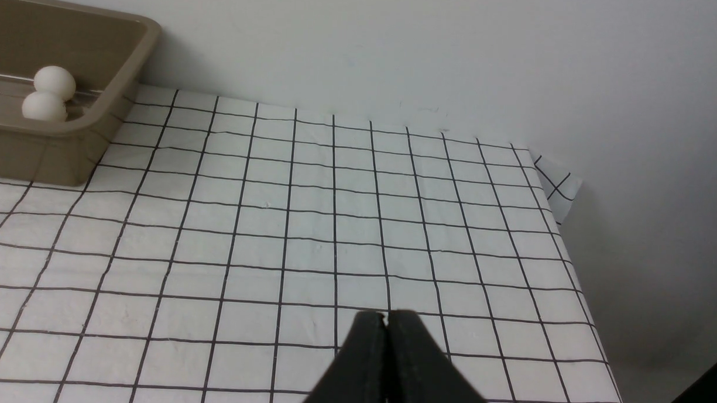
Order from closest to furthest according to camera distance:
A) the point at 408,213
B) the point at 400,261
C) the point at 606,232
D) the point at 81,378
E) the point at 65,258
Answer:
the point at 81,378
the point at 65,258
the point at 400,261
the point at 408,213
the point at 606,232

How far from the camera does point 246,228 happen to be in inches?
20.35

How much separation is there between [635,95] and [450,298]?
383 mm

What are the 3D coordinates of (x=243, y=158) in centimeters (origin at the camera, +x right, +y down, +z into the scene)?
(-12.9, -4.8, 59.6)

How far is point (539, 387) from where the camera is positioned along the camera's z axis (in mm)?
438

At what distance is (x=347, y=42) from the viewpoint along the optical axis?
0.63m

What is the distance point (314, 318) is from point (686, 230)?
0.66 m

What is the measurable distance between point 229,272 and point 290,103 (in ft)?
0.93

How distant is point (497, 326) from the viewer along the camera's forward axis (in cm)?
47.8

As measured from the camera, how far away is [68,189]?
20.28 inches

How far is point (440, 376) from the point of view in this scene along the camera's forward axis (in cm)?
8.5

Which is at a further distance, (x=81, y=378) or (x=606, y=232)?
(x=606, y=232)

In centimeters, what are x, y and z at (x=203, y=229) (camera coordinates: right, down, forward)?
(-14.7, 2.7, 50.6)

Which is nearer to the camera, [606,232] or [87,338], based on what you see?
[87,338]

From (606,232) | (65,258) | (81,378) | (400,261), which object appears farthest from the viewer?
(606,232)

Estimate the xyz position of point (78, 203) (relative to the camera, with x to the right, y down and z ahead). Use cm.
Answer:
(-26.0, 0.2, 50.2)

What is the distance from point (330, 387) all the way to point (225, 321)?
0.37m

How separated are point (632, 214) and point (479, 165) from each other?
0.30m

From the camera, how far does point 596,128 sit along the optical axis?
0.70 m

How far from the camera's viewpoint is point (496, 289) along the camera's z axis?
20.20 inches

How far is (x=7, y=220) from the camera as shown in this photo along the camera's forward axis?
47.1 centimetres

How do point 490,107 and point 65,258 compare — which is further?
point 490,107

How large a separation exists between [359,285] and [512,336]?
0.14 meters
